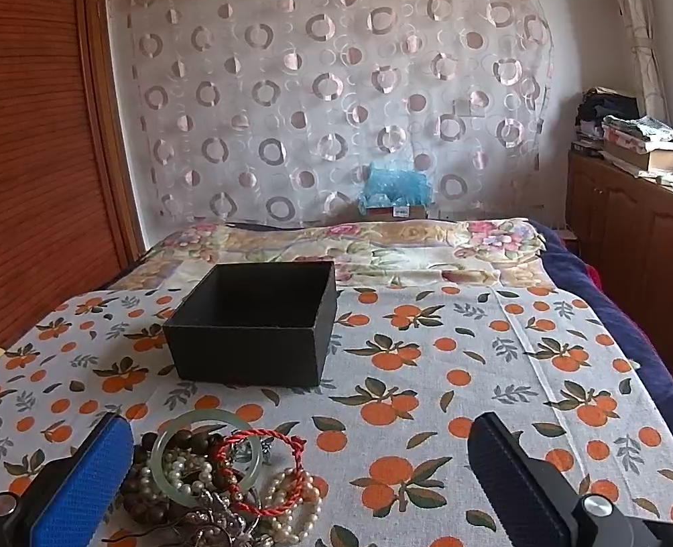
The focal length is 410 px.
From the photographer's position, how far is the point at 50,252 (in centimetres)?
99.4

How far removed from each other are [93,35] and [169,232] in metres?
1.405

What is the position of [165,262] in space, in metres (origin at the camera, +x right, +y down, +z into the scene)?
(-0.569, -0.043, 1.302)

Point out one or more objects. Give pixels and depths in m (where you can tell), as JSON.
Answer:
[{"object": "orange-print cloth", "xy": [438, 455], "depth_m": 0.249}, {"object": "red cord bracelet", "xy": [260, 472]}, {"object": "pale green bangle", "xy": [206, 458]}]

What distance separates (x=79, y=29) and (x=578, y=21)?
91.29 inches

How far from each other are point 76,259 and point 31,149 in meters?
0.385

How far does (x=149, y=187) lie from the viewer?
2.239 m

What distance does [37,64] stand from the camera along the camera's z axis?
0.860 metres

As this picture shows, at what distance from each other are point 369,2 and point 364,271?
1.468 meters

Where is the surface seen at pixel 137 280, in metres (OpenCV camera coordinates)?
(-0.603, 0.015, 1.151)

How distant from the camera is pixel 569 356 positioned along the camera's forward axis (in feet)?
1.081

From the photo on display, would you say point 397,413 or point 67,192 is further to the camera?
point 67,192

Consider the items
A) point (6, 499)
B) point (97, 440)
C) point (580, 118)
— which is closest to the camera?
point (6, 499)

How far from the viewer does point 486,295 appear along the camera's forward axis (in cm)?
43.6

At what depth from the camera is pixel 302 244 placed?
4.730 feet

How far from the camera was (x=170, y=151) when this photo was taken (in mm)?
2151

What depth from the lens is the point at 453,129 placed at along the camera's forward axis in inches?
78.50

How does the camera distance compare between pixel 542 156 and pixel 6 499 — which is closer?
pixel 6 499
